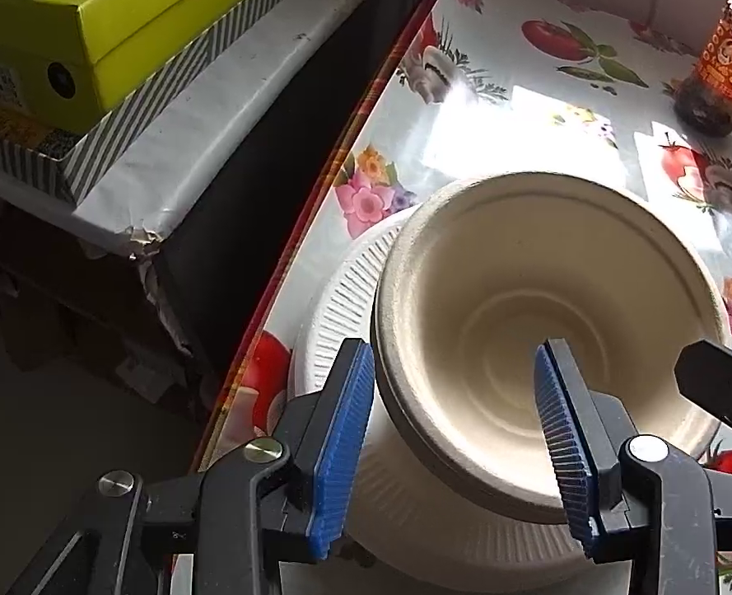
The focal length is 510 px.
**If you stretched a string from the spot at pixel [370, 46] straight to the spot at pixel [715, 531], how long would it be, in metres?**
0.601m.

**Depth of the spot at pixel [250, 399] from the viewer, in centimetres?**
20.3cm.

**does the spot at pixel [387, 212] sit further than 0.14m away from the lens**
Yes.

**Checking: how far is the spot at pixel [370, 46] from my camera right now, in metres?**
0.552m.

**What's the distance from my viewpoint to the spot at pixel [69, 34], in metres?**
0.207m.

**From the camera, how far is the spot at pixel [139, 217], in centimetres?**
26.3cm.

